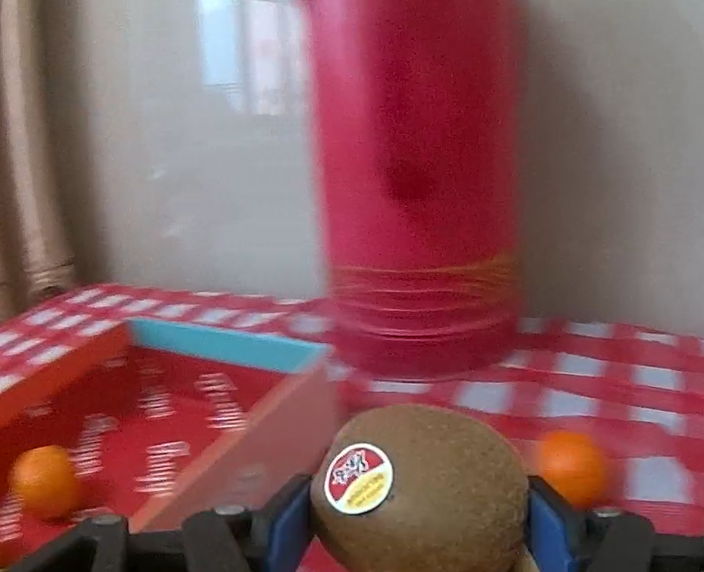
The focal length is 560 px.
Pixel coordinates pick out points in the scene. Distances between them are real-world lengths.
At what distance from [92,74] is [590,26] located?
587mm

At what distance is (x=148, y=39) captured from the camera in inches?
23.21

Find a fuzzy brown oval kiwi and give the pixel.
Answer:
(426, 506)

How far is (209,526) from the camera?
88mm

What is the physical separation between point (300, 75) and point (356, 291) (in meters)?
0.254

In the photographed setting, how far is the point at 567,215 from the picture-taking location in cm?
44.3

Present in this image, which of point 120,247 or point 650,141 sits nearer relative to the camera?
point 650,141

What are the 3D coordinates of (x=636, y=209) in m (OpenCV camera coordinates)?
(0.227, -0.067, 0.413)

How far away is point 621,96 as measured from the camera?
39.4 centimetres

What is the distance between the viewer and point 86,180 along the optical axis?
0.700 meters

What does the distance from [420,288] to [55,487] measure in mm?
247

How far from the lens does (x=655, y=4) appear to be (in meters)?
0.357

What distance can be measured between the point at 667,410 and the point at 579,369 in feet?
0.237

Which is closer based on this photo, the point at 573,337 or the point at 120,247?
the point at 573,337

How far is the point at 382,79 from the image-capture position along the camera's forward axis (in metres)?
0.309

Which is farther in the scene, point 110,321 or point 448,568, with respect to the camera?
point 110,321

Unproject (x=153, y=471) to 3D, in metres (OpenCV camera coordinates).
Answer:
(-0.116, 0.102, 0.298)

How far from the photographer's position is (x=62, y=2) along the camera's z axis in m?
0.639
